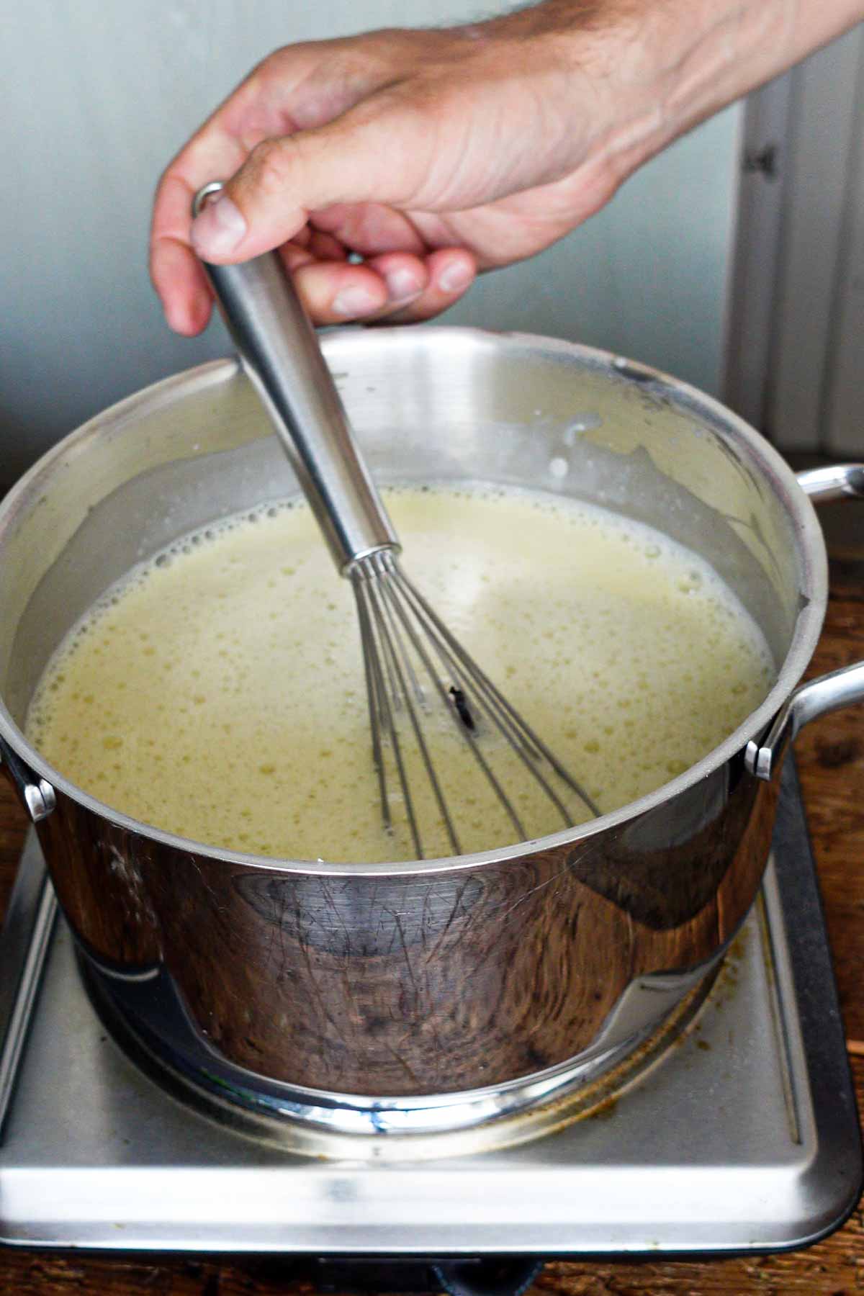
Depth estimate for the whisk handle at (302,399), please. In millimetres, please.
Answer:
Roughly 547 mm.
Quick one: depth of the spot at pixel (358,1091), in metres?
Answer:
Somewhere near 0.48 m.
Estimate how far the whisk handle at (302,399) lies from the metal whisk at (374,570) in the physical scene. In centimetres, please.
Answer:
It's about 5 cm.
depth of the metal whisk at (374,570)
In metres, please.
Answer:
The camera is 0.54 m from the metal whisk at (374,570).
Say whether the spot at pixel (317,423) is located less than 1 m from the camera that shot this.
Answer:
Yes.
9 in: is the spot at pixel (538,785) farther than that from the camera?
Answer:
Yes.
